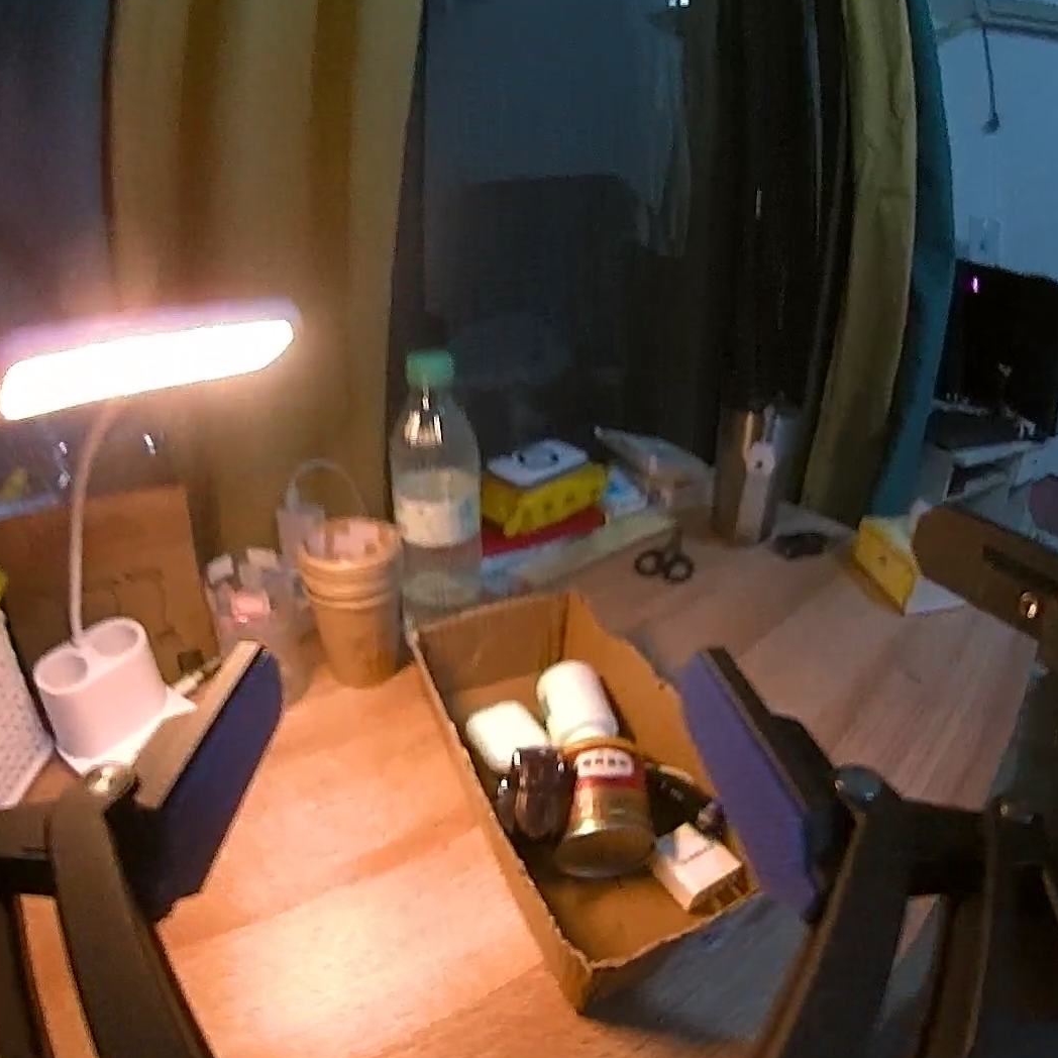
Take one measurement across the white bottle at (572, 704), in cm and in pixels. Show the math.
True span ≈ 4.3 cm
Edge pixels: (542, 715), (606, 694)
Apparent span = √((606 - 542)² + (715 - 694)²) = 67 px
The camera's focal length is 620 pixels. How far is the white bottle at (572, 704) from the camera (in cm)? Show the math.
Depth = focal length × true span / apparent span = 620 × 4.3 / 67 = 39.8 cm
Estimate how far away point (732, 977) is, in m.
0.218
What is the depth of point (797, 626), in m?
0.493
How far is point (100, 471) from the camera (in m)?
0.391
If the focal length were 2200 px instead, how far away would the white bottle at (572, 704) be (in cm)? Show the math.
Depth = focal length × true span / apparent span = 2200 × 4.3 / 67 = 141.2 cm
